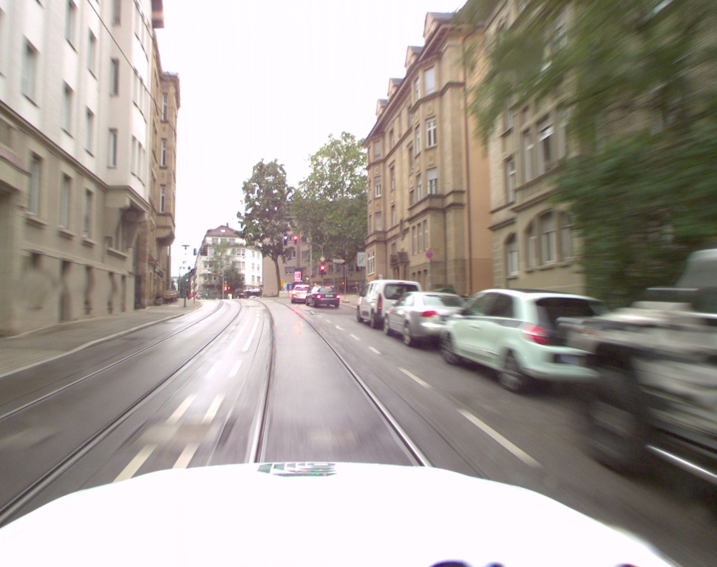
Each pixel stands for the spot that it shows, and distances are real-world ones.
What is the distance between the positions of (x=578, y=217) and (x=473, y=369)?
12.1 feet

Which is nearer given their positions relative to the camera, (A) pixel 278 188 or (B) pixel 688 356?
(B) pixel 688 356

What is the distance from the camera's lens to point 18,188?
1241 cm

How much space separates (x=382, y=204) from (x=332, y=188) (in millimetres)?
28599

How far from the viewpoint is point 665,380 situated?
3960 millimetres

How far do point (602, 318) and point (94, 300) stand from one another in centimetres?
1951

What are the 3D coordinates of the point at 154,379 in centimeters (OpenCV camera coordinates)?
(-330, 152, 725)

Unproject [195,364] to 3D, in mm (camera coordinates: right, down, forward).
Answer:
(-3172, 1516, 8740)

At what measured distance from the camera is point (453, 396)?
6.65 m

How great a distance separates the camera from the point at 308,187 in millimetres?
71760

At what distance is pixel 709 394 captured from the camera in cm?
356

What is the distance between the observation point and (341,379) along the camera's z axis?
7.57m

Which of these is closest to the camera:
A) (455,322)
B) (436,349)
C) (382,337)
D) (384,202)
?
(455,322)

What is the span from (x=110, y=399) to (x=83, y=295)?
1398cm

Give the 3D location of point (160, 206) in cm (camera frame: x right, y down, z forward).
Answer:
(-1500, -572, 3382)

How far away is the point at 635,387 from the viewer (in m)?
4.26

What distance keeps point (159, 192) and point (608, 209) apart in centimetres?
3196

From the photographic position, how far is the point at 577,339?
5.02 m

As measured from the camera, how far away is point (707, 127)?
8.27 metres

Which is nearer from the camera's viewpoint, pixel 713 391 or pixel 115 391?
pixel 713 391

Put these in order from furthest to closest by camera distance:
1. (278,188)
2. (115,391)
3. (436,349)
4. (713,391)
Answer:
(278,188) > (436,349) > (115,391) > (713,391)

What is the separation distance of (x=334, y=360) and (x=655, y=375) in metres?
6.01

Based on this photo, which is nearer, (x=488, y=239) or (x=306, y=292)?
(x=488, y=239)
